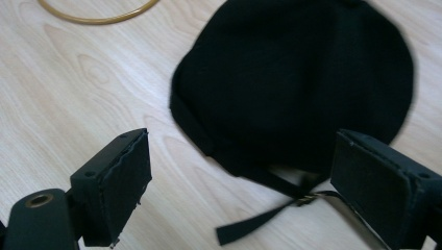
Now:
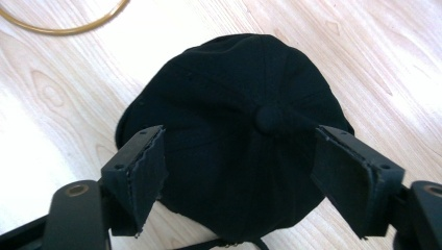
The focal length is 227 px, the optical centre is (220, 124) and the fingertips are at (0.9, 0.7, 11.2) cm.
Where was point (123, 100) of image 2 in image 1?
[168, 72]
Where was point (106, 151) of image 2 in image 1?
[154, 120]
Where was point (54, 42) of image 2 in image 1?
[99, 30]
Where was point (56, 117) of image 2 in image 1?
[102, 93]
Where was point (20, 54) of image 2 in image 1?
[67, 43]
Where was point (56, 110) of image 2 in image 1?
[102, 87]
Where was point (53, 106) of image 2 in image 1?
[99, 84]
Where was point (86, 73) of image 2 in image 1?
[129, 52]
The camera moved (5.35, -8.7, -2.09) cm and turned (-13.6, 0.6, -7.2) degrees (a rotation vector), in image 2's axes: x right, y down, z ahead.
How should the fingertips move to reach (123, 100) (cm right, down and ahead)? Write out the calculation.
Same point in image 1: (168, 72)
Lens distortion: small
Without the rotation = (168, 72) rotated by (13.6, -0.6, 7.2) degrees = (172, 4)
Disparity in y = 4 - 100 = -96 px
Pixels from centre = 4 - 124 = -120 px
Depth = (focal length * move down - pixels from centre * move ahead) / disparity = (227 * (-8.7) - (-120) * (-2.09)) / (-96) = (-1974.9 - 250.8) / (-96) = -2225.7 / (-96) = 23.2 cm
Right of the camera = (x - centre x) * depth / focal length = (123 - 220) * 23.2 / 227 = -9.9 cm
Down from the camera = (y - centre y) * depth / focal length = (100 - 124) * 23.2 / 227 = -2.5 cm
From the fingertips = (right, down, depth) - fingertips = (-9.9, -2.5, 23.2) - (0.9, 0.7, 11.2) = (-10.8, -3.2, 12.0) cm
Between the fingers? no
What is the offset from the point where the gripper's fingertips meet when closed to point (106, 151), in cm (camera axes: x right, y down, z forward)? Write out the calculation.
Same point in image 1: (154, 120)
Lens distortion: small
Without the rotation = (154, 120) rotated by (13.6, -0.6, 7.2) degrees = (153, 56)
Disparity in y = 56 - 151 = -95 px
Pixels from centre = 56 - 124 = -68 px
Depth = (focal length * move down - pixels from centre * move ahead) / disparity = (227 * (-8.7) - (-68) * (-2.09)) / (-95) = (-1974.9 - 142.12) / (-95) = -2117.02 / (-95) = 22.3 cm
Right of the camera = (x - centre x) * depth / focal length = (106 - 220) * 22.3 / 227 = -11.2 cm
Down from the camera = (y - centre y) * depth / focal length = (151 - 124) * 22.3 / 227 = 2.7 cm
From the fingertips = (right, down, depth) - fingertips = (-11.2, 2.7, 22.3) - (0.9, 0.7, 11.2) = (-12.1, 2.0, 11.1) cm
Between the fingers? no
